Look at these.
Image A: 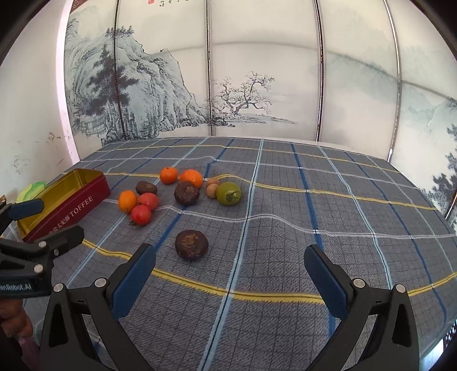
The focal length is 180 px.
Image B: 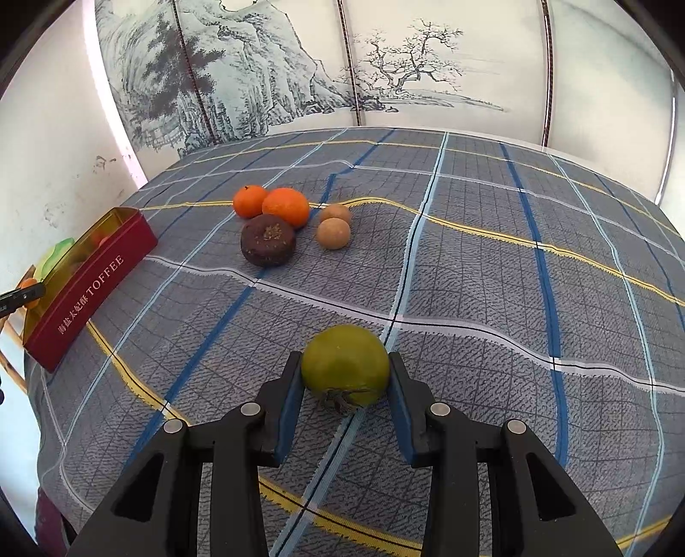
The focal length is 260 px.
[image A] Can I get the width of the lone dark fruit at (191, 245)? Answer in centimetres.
3.9

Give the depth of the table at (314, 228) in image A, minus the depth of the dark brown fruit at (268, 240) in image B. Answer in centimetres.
4.5

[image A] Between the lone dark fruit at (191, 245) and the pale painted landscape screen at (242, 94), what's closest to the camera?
lone dark fruit

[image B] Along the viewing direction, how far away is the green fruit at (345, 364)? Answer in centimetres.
10.0

